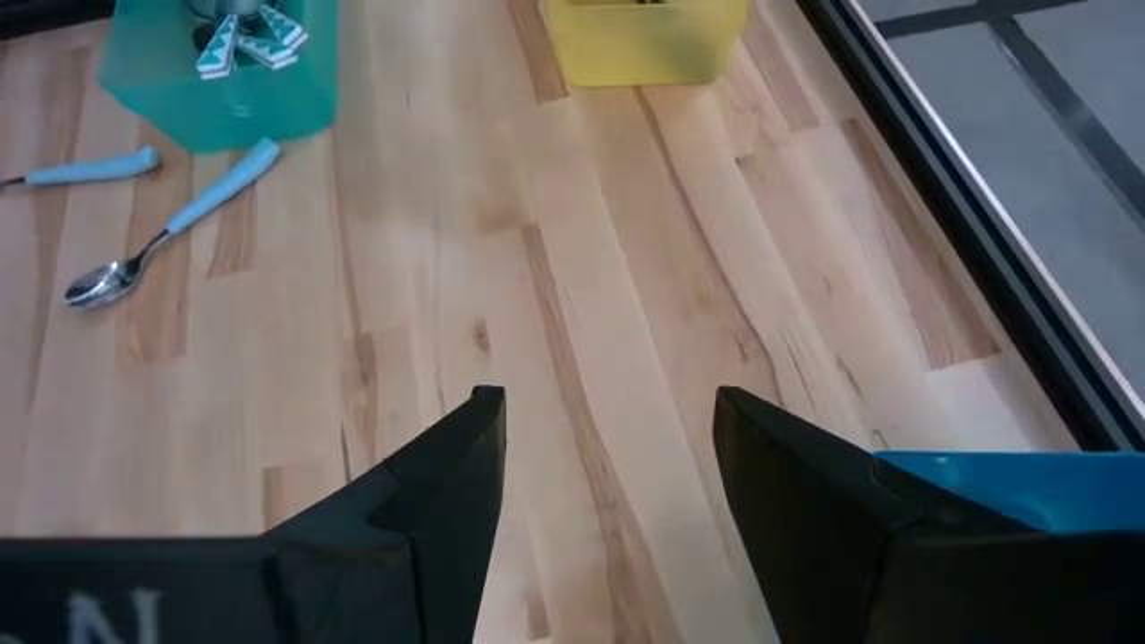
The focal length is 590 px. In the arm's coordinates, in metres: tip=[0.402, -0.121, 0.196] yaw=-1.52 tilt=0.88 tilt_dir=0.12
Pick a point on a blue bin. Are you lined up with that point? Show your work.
Blue bin: at (1002, 485)
Spot straight below the gripper: (627, 557)
Error right in the image ≈ 0.164 m
Error up in the image ≈ 0.023 m
Image right, in the arm's axes = (cos(yaw), sin(yaw)) = (cos(-1.52), sin(-1.52)) = (0.051, -0.999)
Image up, in the arm's axes = (-sin(yaw), cos(yaw)) = (0.999, 0.051)
Move = error right × image right + error up × image up = 0.164 × (0.051, -0.999) + 0.023 × (0.999, 0.051) = (0.031, -0.163) m
New position = tip + move = (0.402, -0.121) + (0.031, -0.163) = (0.433, -0.284) m
Length of the move = √(0.031² + (-0.163)²) = 0.166 m
Lined up (within 0.02 m)? 0.166 ≥ 0.02, so no
